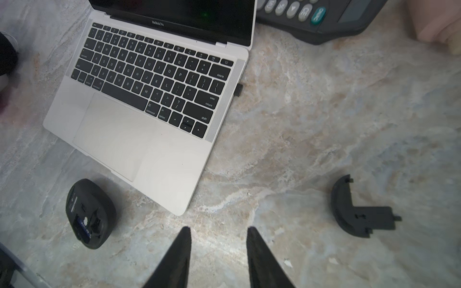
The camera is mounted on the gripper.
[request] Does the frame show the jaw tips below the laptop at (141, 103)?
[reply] Yes.
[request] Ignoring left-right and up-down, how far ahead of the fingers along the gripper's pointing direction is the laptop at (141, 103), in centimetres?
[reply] 17.9 centimetres.
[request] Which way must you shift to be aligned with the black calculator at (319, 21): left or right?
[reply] Right.
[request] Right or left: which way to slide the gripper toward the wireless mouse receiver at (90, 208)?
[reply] Left.
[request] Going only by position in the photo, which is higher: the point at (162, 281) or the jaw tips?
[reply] The jaw tips.
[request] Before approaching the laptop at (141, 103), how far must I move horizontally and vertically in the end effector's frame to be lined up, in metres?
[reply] Left 0.120 metres and up 0.031 metres.
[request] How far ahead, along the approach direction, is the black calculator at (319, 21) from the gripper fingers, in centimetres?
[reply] 14.7 centimetres.
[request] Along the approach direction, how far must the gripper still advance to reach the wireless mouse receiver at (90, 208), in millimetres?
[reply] 89 millimetres.
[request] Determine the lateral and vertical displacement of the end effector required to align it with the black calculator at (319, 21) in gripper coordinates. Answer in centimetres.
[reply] Right 10.4 centimetres and up 12.0 centimetres.
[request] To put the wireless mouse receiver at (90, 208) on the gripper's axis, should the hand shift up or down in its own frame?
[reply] Down.
